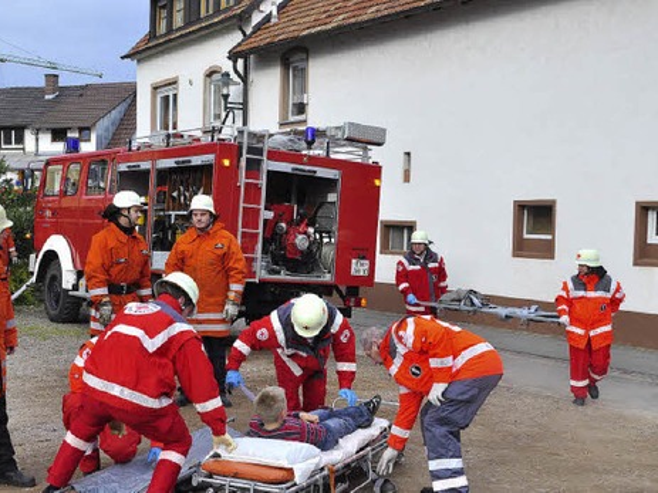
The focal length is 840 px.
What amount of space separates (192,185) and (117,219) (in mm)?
2987

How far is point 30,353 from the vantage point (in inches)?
418

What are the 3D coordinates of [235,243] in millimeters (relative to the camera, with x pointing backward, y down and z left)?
(-7812, -26, 873)

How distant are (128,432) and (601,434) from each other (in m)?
4.24

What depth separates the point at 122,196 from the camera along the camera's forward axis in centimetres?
746

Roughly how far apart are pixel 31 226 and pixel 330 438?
1292 centimetres

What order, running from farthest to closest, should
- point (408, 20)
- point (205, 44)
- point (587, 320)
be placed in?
1. point (205, 44)
2. point (408, 20)
3. point (587, 320)

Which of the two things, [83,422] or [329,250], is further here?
[329,250]

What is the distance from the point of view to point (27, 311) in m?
15.1

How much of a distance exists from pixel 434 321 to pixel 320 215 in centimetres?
607

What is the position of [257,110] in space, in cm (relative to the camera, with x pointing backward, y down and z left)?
(-1981, -322, 168)

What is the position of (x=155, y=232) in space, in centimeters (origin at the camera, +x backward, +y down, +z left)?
(-1096, -19, 227)

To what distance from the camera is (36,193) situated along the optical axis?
1451 cm

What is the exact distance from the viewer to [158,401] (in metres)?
4.40

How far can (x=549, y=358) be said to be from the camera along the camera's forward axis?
11.5 m

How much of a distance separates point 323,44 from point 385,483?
13832 mm

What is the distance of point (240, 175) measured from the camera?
9943mm

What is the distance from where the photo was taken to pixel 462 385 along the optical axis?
16.5 feet

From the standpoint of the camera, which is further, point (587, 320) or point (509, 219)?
point (509, 219)

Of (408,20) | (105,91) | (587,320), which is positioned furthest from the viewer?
(105,91)

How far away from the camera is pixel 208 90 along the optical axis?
2179 centimetres

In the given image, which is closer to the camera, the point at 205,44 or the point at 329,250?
the point at 329,250

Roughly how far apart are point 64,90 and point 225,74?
114 feet
